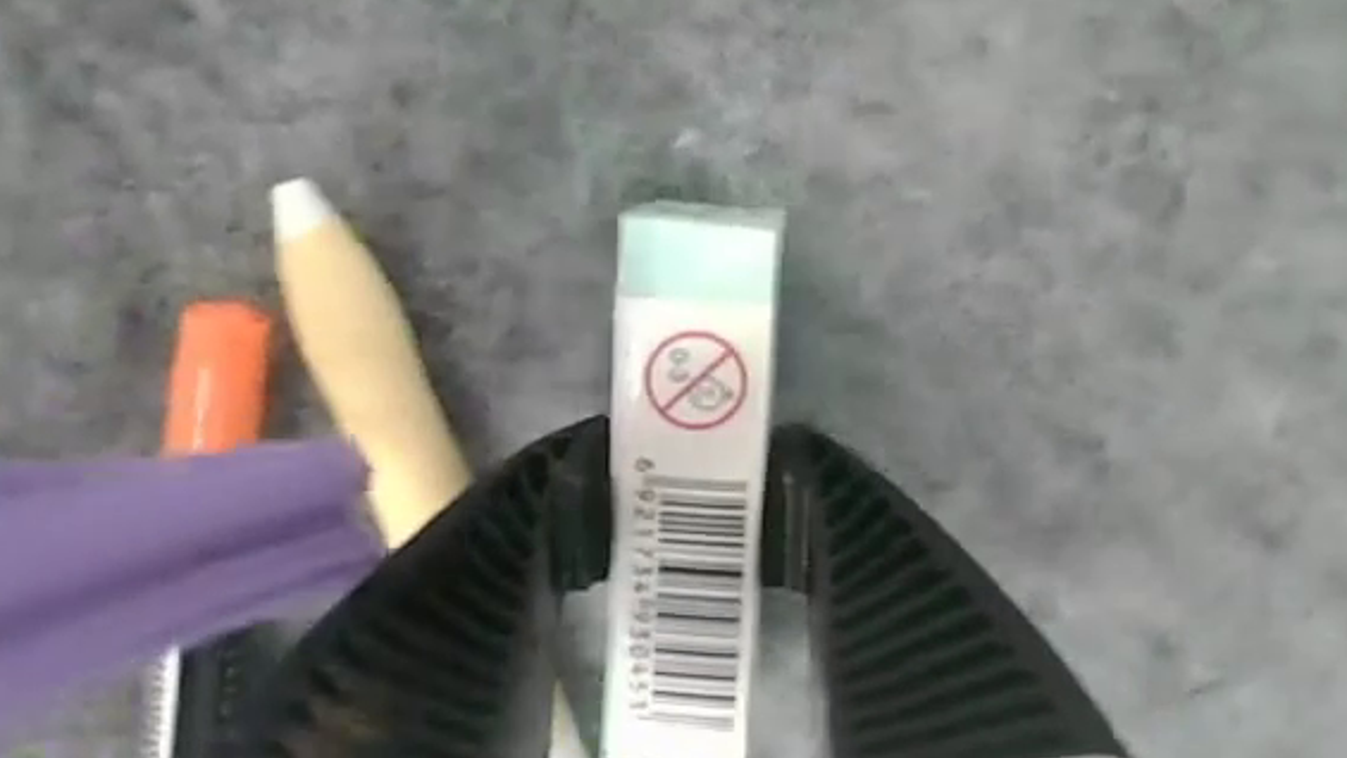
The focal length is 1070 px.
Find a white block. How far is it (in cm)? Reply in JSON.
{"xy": [697, 308], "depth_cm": 11.0}
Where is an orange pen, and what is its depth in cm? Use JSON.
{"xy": [215, 375], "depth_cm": 11.7}
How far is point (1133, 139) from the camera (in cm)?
12.0
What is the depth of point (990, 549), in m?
0.128
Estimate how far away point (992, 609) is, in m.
0.097
